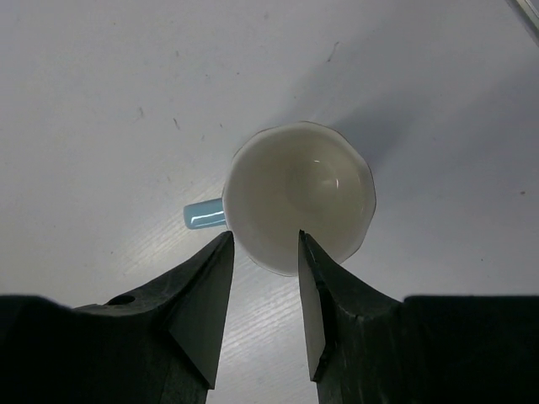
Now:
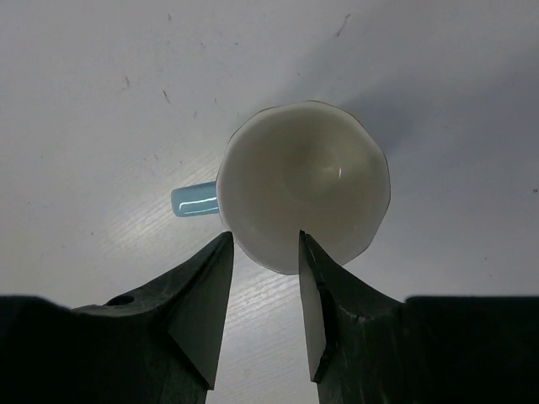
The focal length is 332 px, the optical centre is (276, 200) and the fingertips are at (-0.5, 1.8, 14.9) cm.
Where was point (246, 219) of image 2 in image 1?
[251, 228]
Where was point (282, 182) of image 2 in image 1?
[283, 195]
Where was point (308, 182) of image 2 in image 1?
[307, 194]
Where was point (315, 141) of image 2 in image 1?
[311, 157]
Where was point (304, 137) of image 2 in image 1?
[301, 154]
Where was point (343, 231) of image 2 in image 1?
[337, 234]
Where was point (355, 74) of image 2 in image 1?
[346, 95]
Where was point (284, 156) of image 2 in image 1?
[283, 171]
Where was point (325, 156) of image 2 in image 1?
[321, 170]
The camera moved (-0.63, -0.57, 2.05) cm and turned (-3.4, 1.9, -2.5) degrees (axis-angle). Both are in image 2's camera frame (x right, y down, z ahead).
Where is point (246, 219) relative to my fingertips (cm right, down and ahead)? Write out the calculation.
Same point in image 1: (251, 228)
Lens distortion: small
Without the rotation = (251, 228) rotated by (3.4, -1.9, 2.5) degrees = (239, 207)
Disparity in y = 207 - 219 = -12 px
Pixels from centre = 207 - 200 = 7 px
Depth = (focal length * move down - pixels from centre * move ahead) / disparity = (332 * (-0.57) - 7 * 2.05) / (-12) = (-189.24 - 14.35) / (-12) = -203.59 / (-12) = 17.0 cm
Right of the camera = (x - centre x) * depth / focal length = (246 - 276) * 17.0 / 332 = -1.5 cm
Down from the camera = (y - centre y) * depth / focal length = (219 - 200) * 17.0 / 332 = 1.0 cm
From the fingertips = (right, down, depth) - fingertips = (-1.5, 1.0, 17.0) - (-0.5, 1.8, 14.9) = (-1.0, -0.8, 2.1) cm
Would the fingertips close on that exact spot? no
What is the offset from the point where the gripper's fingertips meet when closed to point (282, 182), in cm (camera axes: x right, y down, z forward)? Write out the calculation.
Same point in image 1: (283, 195)
Lens distortion: small
Without the rotation = (283, 195) rotated by (3.4, -1.9, 2.5) degrees = (273, 175)
Disparity in x = 273 - 282 = -9 px, too small to triangulate
Depth by eye: about 20.9 cm
Right of the camera = (x - centre x) * depth / focal length = (282 - 276) * 20.9 / 332 = 0.4 cm
Down from the camera = (y - centre y) * depth / focal length = (182 - 200) * 20.9 / 332 = -1.1 cm
From the fingertips = (right, down, depth) - fingertips = (0.4, -1.1, 20.9) - (-0.5, 1.8, 14.9) = (0.9, -2.9, 6.0) cm
Would the fingertips close on that exact spot? no
